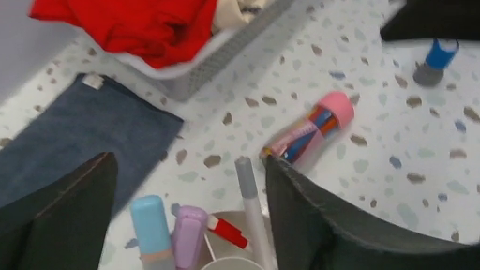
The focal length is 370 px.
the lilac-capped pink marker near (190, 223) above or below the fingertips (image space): below
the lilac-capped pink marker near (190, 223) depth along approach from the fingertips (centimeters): 3.4
